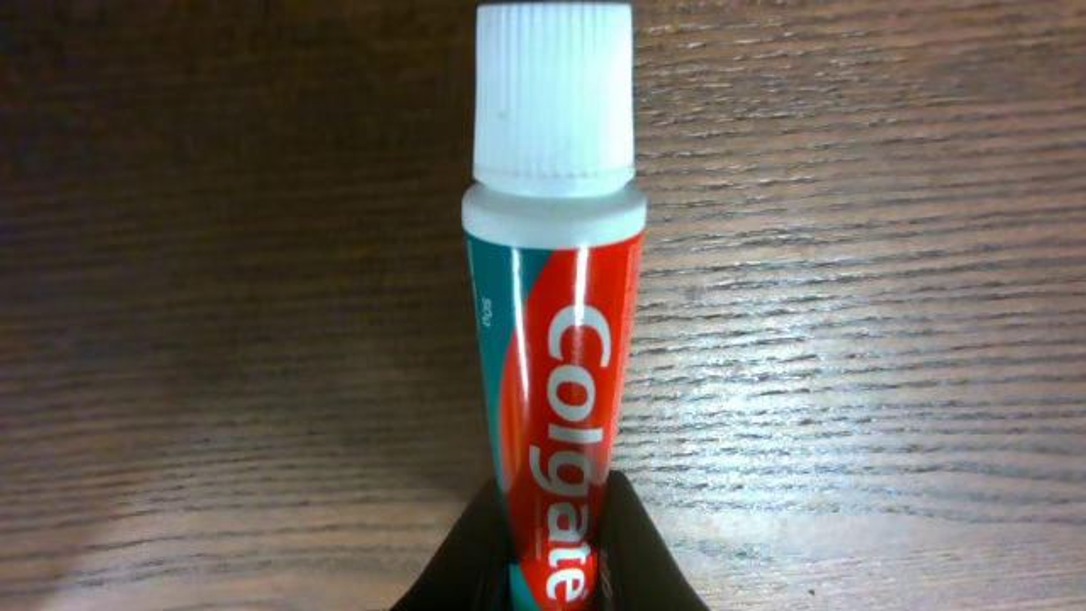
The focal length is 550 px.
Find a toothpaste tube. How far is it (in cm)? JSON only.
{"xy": [552, 204], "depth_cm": 6.2}
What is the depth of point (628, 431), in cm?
9.7
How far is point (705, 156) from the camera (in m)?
0.079
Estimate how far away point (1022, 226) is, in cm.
8.6
